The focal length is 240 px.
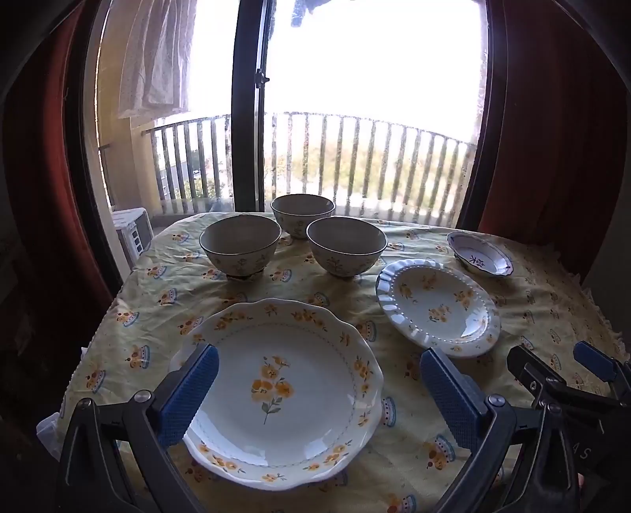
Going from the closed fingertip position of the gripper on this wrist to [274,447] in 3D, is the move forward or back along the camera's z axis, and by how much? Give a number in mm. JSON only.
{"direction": "forward", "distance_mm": 47}

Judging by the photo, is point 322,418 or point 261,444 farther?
point 322,418

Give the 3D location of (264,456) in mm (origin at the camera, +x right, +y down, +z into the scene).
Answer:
(-47, 160, 167)

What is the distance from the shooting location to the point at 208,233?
0.36m

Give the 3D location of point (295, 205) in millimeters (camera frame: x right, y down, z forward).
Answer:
(-48, -148, 504)

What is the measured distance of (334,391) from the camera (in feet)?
0.77

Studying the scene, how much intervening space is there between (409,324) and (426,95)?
2.328 feet

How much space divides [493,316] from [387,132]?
24.16 inches

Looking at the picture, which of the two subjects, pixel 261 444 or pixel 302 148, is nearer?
pixel 261 444

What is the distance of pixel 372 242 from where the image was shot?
1.295 ft

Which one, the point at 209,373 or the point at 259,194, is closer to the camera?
the point at 209,373

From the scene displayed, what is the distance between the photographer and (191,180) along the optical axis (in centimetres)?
205.9

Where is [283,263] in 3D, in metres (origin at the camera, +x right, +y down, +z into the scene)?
(-0.059, -0.020, 0.417)

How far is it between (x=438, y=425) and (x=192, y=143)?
99.25 inches

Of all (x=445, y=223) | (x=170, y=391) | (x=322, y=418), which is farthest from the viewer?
(x=445, y=223)

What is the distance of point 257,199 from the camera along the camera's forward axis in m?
0.71

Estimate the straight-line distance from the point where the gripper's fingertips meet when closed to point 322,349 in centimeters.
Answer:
14.7

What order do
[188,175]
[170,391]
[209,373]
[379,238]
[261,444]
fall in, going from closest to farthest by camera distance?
[170,391] < [209,373] < [261,444] < [379,238] < [188,175]

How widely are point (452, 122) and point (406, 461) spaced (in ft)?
2.86

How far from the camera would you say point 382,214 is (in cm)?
80.4

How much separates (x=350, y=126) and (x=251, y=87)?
0.31 metres

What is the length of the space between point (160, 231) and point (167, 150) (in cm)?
82.9

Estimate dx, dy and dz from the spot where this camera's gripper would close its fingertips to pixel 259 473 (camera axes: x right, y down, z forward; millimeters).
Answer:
(-47, 126, 13)

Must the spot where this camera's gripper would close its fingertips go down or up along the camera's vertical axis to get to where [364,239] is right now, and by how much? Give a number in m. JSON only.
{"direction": "up", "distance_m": 0.095}

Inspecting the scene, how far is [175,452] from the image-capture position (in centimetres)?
15.7

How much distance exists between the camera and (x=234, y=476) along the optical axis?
13.3 centimetres

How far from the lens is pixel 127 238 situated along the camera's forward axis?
112.7cm
